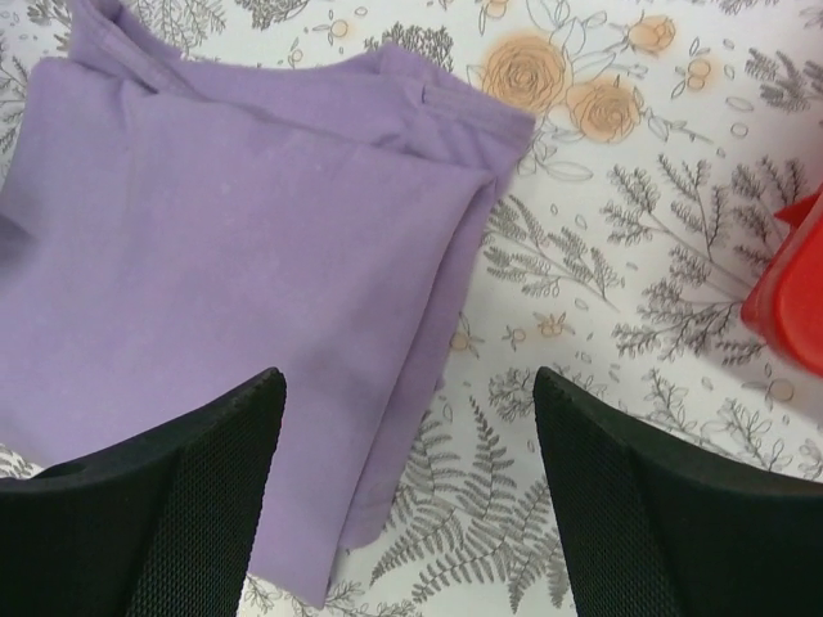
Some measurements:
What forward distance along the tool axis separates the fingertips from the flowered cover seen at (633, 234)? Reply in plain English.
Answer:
3.4 in.
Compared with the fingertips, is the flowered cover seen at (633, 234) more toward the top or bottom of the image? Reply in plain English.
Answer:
The flowered cover seen at (633, 234) is nearer the top of the image than the fingertips.
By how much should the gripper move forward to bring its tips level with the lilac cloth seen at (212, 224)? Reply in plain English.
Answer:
4.1 in along the approach axis.
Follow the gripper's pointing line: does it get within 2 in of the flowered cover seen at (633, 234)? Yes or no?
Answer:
No.
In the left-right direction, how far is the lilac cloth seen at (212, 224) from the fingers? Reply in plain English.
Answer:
I'd say 3.7 in left.
